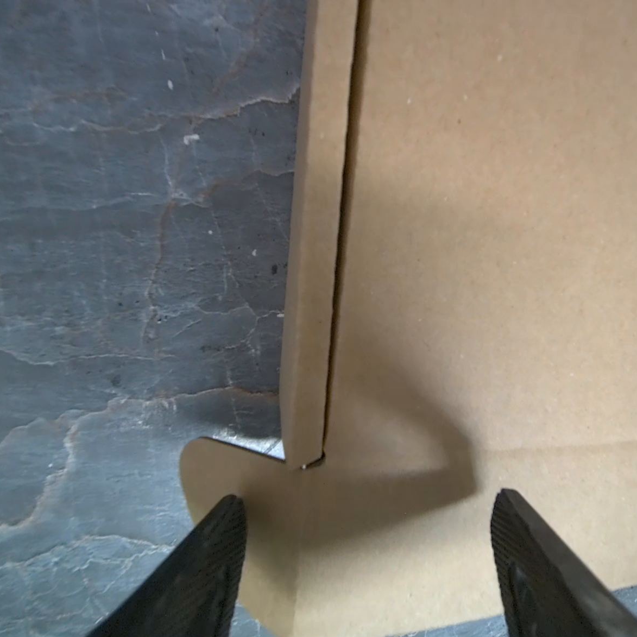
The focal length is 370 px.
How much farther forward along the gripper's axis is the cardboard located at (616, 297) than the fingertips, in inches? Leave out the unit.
1.4

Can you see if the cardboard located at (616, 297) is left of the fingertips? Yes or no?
no

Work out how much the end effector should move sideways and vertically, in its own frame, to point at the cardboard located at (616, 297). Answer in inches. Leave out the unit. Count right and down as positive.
2.8, -1.7

